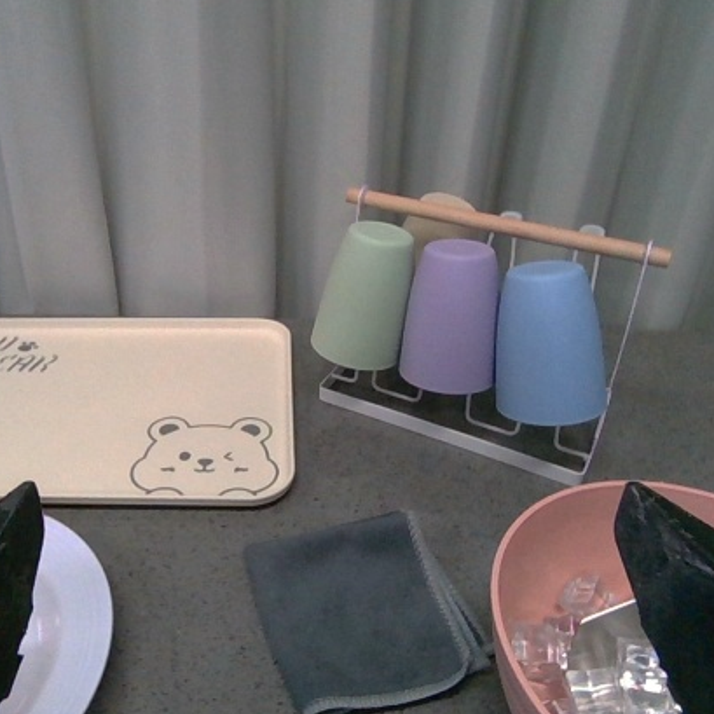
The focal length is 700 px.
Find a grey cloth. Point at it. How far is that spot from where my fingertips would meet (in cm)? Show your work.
Where the fingertips would meet: at (312, 499), depth: about 10.0 cm
Grey cloth: at (370, 631), depth: about 41.6 cm
Forward = object depth - fingertip depth = 41.6 - 10.0 = 31.6 cm
Right of the fingertips: about 6.0 cm
Down from the fingertips: about 15.0 cm
Straight-line distance = sqrt(forward^2 + right^2 + down^2) = sqrt(31.6^2 + 6.0^2 + 15.0^2) = 35.5 cm
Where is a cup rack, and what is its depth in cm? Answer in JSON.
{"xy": [468, 423], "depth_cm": 59.3}
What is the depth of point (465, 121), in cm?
67.7
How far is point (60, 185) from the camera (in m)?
0.704
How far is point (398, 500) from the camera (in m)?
0.529
